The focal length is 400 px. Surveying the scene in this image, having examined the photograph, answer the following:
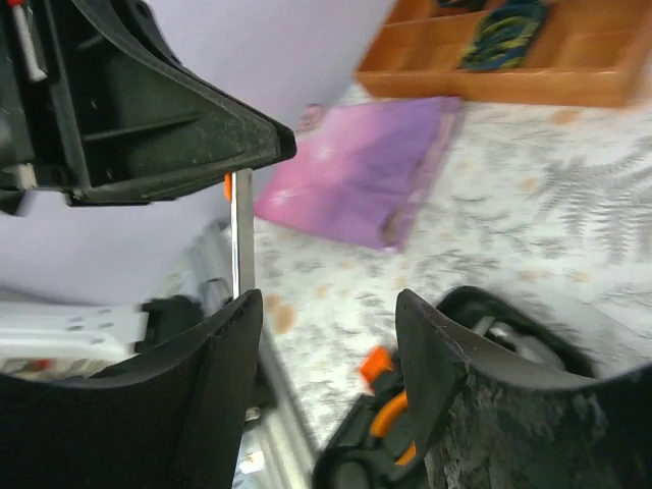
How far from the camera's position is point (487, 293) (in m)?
0.341

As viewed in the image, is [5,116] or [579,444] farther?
[5,116]

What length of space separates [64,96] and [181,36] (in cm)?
47.0

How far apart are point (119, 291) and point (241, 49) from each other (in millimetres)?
500

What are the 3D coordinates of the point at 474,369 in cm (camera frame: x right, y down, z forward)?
(2.7, 2.3, 7.5)

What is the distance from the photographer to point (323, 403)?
44.2 cm

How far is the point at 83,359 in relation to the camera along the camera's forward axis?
429mm

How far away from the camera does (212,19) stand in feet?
1.820

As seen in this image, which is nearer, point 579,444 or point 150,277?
point 579,444

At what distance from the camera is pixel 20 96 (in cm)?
15.5

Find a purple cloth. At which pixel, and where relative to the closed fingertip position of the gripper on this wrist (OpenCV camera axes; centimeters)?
(367, 163), offset (5.0, -13.0, 37.2)

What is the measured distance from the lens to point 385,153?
1.678ft

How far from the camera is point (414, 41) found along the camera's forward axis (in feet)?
1.758

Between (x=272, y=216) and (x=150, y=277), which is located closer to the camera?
(x=272, y=216)

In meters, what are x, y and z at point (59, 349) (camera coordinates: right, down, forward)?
(-0.276, 0.103, 0.402)

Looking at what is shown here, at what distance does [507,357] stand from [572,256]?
0.313 meters

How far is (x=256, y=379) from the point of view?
19.83 inches

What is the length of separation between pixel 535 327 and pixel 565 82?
238 mm
